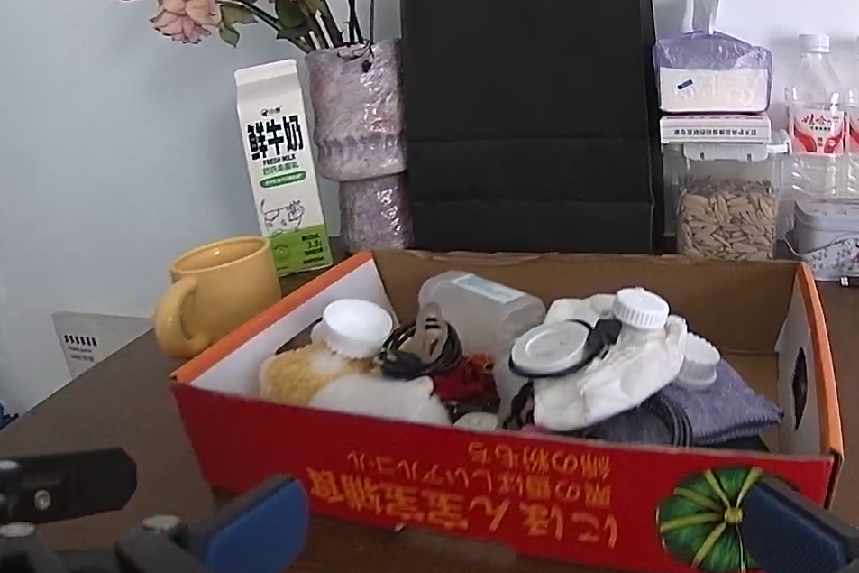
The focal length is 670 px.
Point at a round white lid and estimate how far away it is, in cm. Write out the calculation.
Position in the image: (638, 306)
Opposite edges: (613, 300), (668, 316)
Size in the image = sqrt((668 - 613)^2 + (316 - 300)^2) = 57 px
True size ≈ 2.9 cm
Distance from the camera = focal length * true size / size in the image = 670 * 2.9 / 57 = 34.1 cm
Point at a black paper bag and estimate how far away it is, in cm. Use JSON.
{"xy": [527, 82], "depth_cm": 61.6}
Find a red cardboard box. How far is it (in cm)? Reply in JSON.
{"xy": [648, 510], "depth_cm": 25.7}
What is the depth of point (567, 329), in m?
0.34
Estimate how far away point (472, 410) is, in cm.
39.5
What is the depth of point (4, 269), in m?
1.19
